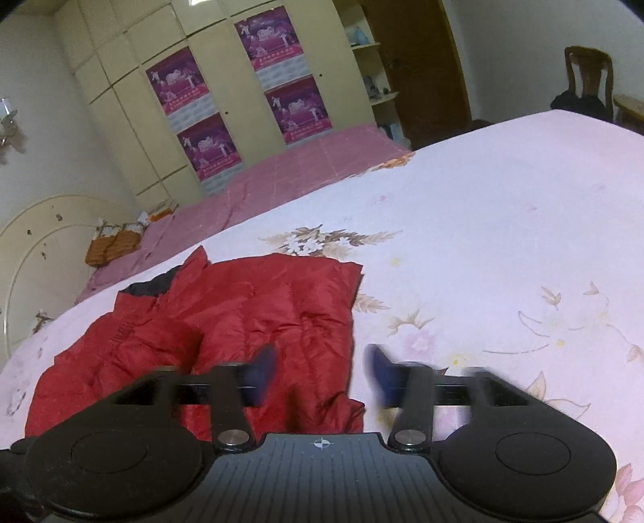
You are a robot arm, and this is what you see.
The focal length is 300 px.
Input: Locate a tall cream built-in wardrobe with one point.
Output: (133, 133)
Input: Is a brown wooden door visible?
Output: Yes
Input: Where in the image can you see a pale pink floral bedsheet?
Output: (503, 225)
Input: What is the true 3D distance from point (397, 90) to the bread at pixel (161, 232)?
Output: I can't see the bread here.
